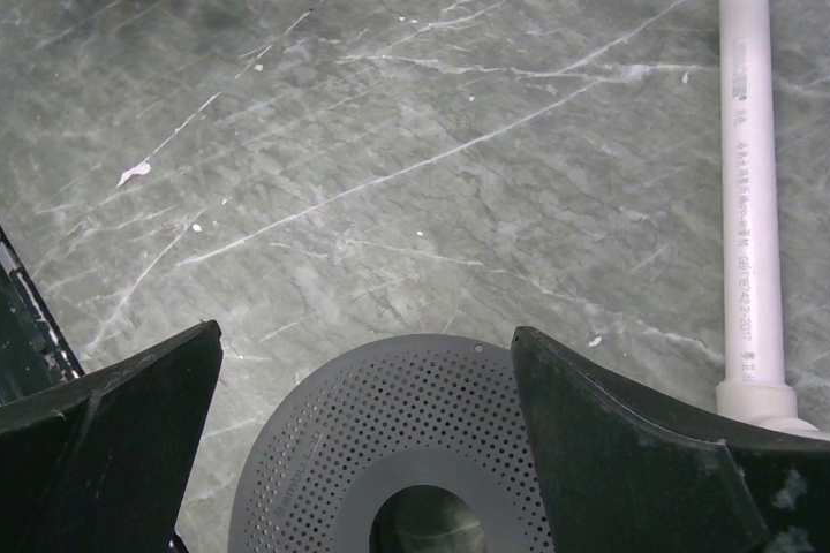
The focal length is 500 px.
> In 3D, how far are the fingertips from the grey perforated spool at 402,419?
Around 11.1 centimeters
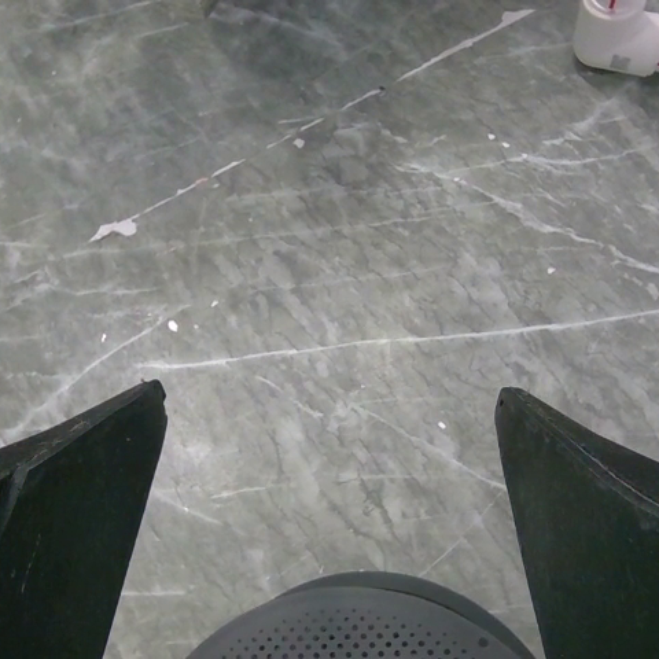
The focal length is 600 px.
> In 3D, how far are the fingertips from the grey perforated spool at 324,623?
Around 13.6 centimeters
